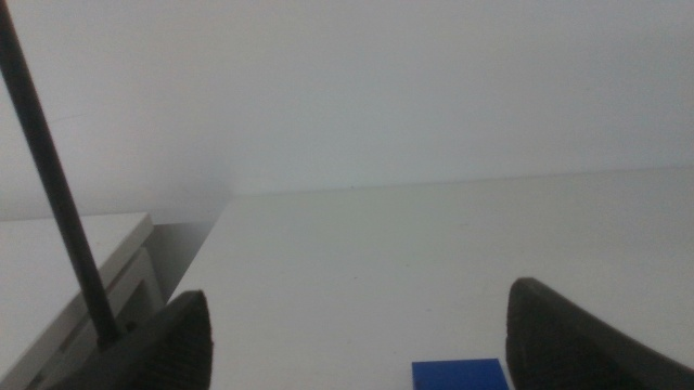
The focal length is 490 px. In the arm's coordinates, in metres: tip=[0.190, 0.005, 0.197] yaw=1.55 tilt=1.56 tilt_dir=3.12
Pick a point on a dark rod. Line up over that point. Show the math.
Dark rod: at (15, 70)
Spot straight below the gripper: below the picture
Offset right in the picture ≈ -0.243 m
Offset up in the picture ≈ 0.271 m
Picture right, in the arm's axes = (cos(yaw), sin(yaw)) = (cos(1.55), sin(1.55)) = (0.021, 1.000)
Picture up, in the arm's axes = (-sin(yaw), cos(yaw)) = (-1.000, 0.021)
Move = offset right * picture right + offset up * picture up = -0.243 * (0.021, 1.000) + 0.271 * (-1.000, 0.021) = (-0.276, -0.237) m
Goal = tip + move = (0.190, 0.005) + (-0.276, -0.237) = (-0.086, -0.232) m
Distance to move = sqrt((-0.276)^2 + (-0.237)^2) = 0.364 m
Already lined up (within 0.02 m)? 0.364 >= 0.02, so no
